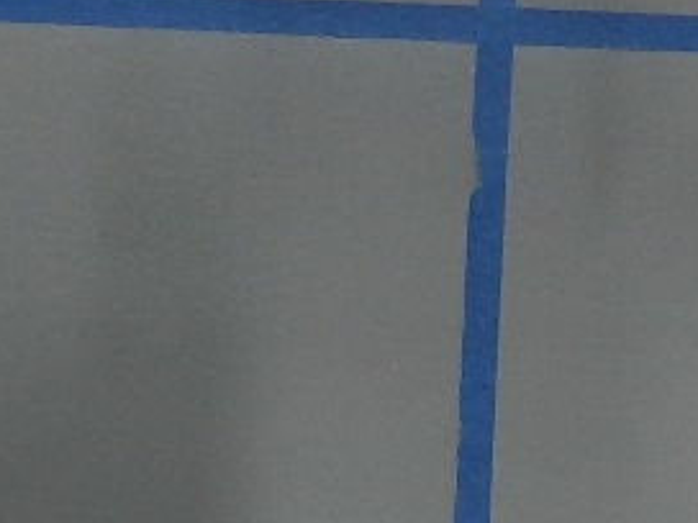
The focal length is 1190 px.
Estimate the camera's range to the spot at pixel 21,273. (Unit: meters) 0.317
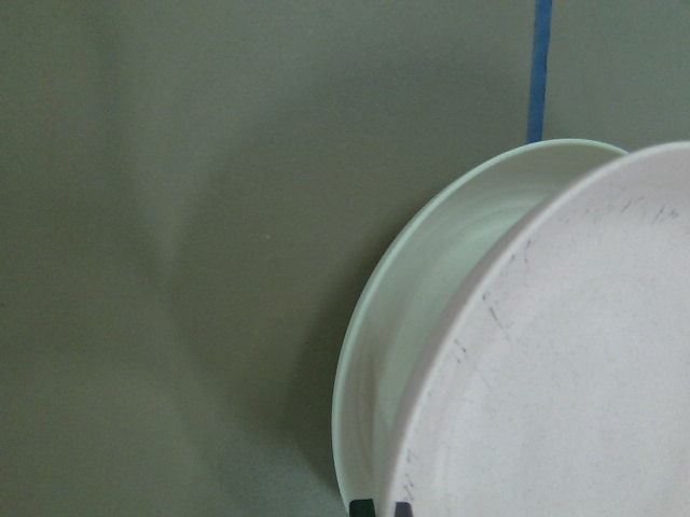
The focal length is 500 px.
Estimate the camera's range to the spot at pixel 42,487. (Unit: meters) 0.182
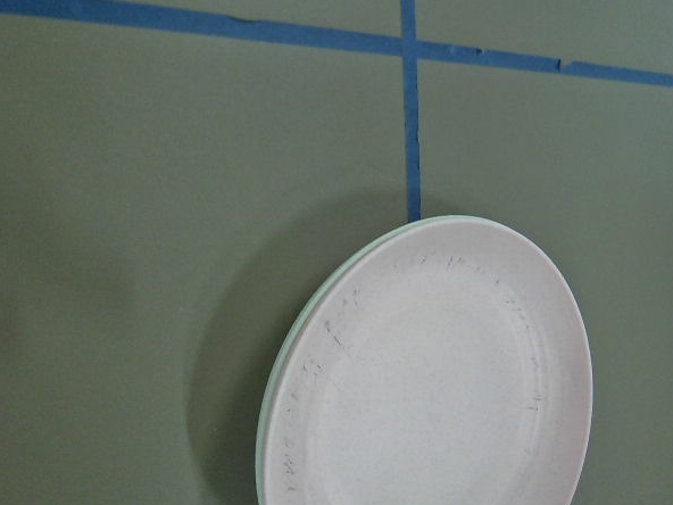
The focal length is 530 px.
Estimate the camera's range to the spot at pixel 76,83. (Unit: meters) 0.217
